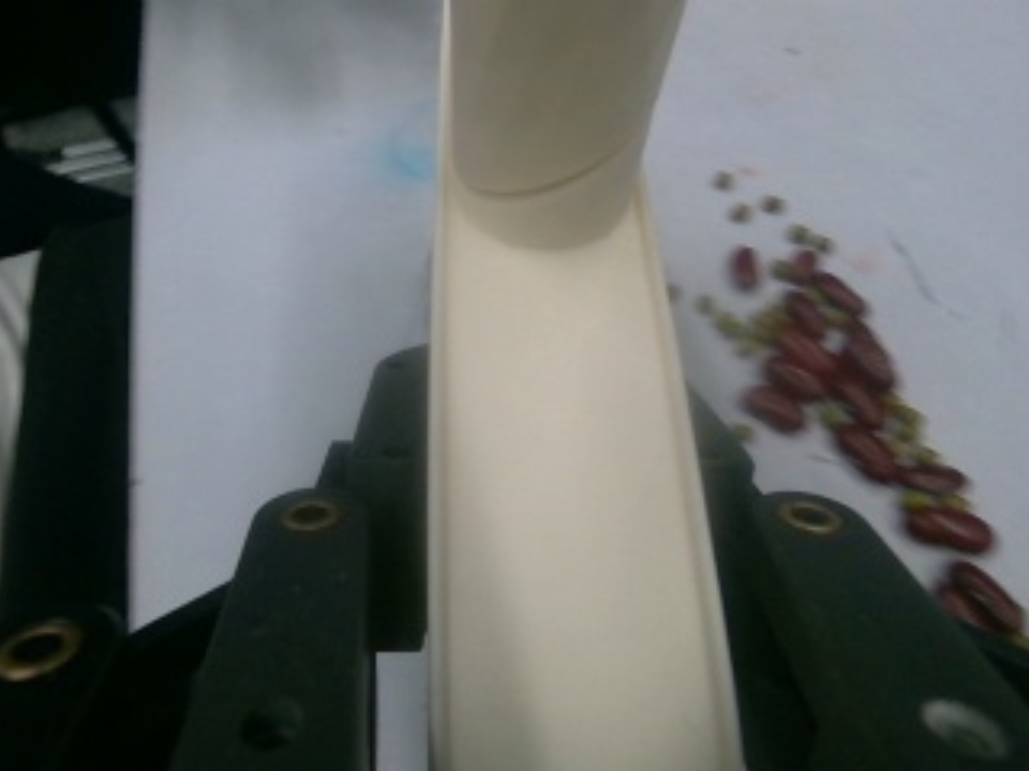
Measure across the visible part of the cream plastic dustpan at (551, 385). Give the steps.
Actual size ≈ 2.9 cm
Edge pixels: (431, 389), (678, 382)
Apparent size = √((678 − 431)² + (389 − 382)²) = 247 px
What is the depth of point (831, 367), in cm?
16.8
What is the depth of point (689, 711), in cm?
6.4
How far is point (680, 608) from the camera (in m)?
0.069
